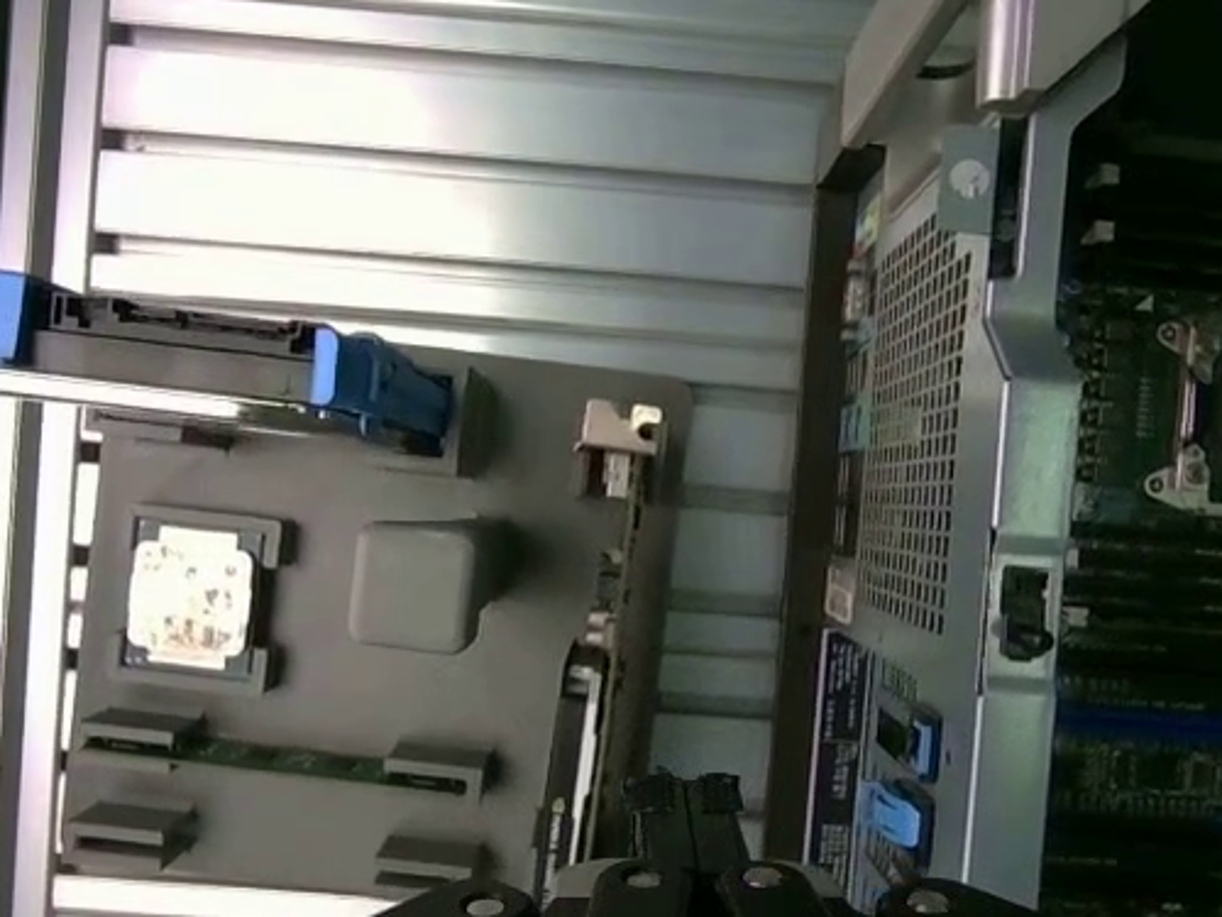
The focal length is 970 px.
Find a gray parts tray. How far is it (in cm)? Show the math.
Pixel: (287, 771)
Edges: (88, 590), (656, 652)
Size in the image = √((656 - 88)² + (652 - 590)²) = 571 px
Real size ≈ 21.5 cm
Depth = focal length · real size / size in the image = 970 · 21.5 / 571 = 36.5 cm
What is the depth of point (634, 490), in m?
0.287
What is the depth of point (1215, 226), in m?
0.351
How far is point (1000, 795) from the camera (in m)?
0.204
